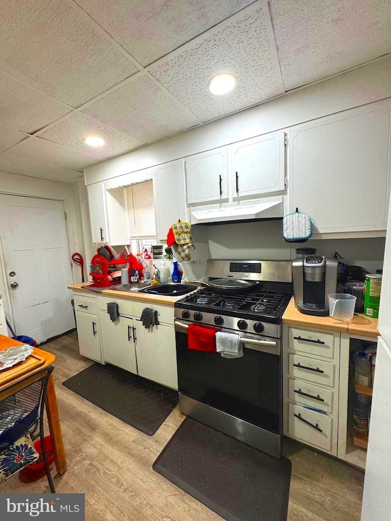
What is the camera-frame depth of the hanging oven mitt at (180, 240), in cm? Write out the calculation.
Opposite edges: (179, 219), (186, 261)
True span across the line of sight ≈ 40.0 cm
Apparent span = √((186 - 179)² + (261 - 219)²) = 43 px
Focal length ≈ 210 px
Depth = focal length · true span / apparent span = 210 · 40.0 / 43 = 195.3 cm
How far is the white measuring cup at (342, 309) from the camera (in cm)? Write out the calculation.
Opposite edges: (342, 293), (342, 321)
True span across the line of sight ≈ 16.2 cm
Apparent span = 321 - 293 = 28 px
Depth = focal length · true span / apparent span = 210 · 16.2 / 28 = 121.5 cm
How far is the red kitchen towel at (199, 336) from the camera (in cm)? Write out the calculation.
Opposite edges: (201, 325), (201, 351)
True span across the line of sight ≈ 18.4 cm
Apparent span = 351 - 325 = 26 px
Depth = focal length · true span / apparent span = 210 · 18.4 / 26 = 148.6 cm
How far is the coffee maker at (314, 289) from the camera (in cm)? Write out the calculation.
Opposite edges: (314, 254), (314, 315)
True span across the line of sight ≈ 40.0 cm
Apparent span = 315 - 254 = 61 px
Depth = focal length · true span / apparent span = 210 · 40.0 / 61 = 137.7 cm
